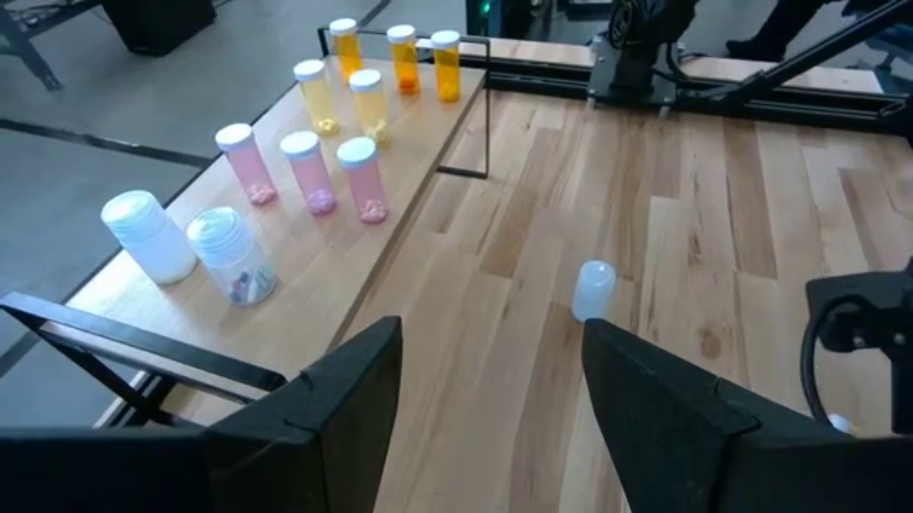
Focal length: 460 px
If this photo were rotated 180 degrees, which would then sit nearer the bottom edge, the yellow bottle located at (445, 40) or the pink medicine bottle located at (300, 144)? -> the yellow bottle
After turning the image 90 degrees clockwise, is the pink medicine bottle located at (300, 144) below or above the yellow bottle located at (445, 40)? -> above
